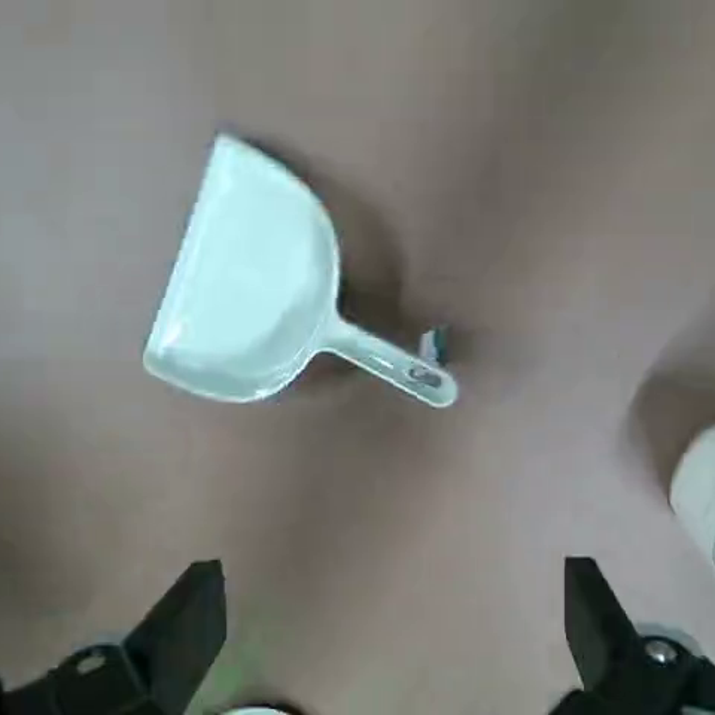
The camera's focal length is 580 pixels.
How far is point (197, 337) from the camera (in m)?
0.568
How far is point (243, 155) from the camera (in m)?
0.526
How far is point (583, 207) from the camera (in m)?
0.529
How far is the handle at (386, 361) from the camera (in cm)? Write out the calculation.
Physical span ≈ 12.3 cm
Edges: (327, 332), (456, 397)
Span in pixels = sqrt((456 - 327)^2 + (397 - 332)^2) = 144 px
Distance from the camera = focal length * physical span / span in pixels = 580 * 12.3 / 144 = 49.5 cm
